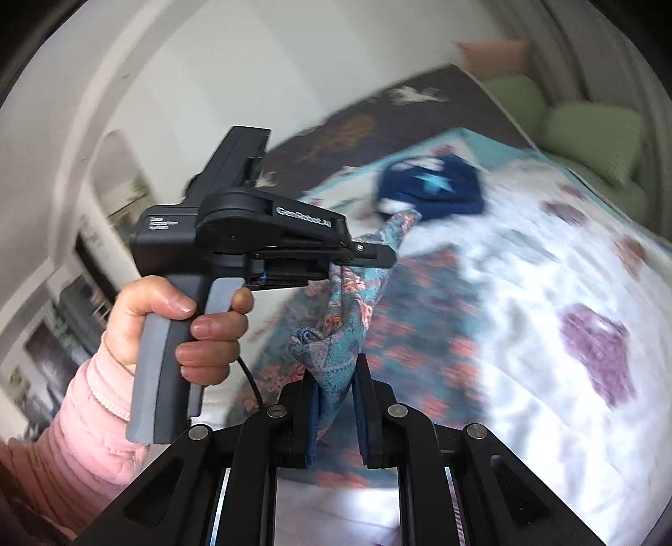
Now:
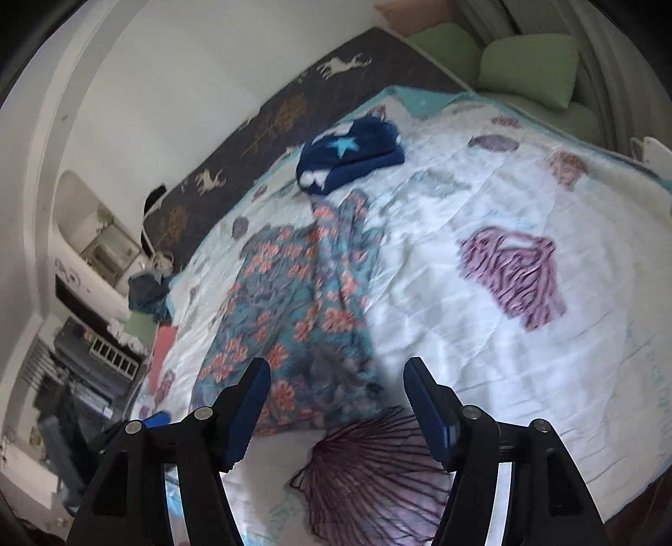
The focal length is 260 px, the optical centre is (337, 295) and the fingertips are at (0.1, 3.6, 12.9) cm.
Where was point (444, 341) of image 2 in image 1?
[553, 414]
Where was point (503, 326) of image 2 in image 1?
[596, 404]
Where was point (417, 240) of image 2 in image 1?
[525, 308]
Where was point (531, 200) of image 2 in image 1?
[607, 283]
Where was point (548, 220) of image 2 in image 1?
[621, 306]
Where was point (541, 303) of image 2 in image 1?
[619, 385]
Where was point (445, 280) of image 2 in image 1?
[552, 355]
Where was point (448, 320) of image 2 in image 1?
[557, 394]
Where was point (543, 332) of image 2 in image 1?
[621, 412]
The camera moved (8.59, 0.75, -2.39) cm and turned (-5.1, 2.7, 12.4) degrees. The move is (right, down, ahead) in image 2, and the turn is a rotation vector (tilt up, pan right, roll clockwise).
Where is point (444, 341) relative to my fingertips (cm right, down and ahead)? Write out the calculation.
In image 1: (553, 414)
Lens distortion: too large to triangulate
Depth by eye ≈ 15.2 cm
Right of the camera ≈ 6.8 cm
Down from the camera ≈ 2.9 cm
Offset = (right, down, depth) - fingertips = (6.8, 2.9, 15.2) - (0.1, 3.6, 12.9) = (6.7, -0.7, 2.3) cm
Would the fingertips close on that exact spot? no
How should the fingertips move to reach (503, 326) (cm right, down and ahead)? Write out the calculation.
In image 1: (596, 404)
Lens distortion: too large to triangulate
Depth by eye ≈ 13.8 cm
Right of the camera ≈ 10.4 cm
Down from the camera ≈ 1.9 cm
Offset = (right, down, depth) - fingertips = (10.4, 1.9, 13.8) - (0.1, 3.6, 12.9) = (10.3, -1.7, 0.9) cm
Would the fingertips close on that exact spot? no
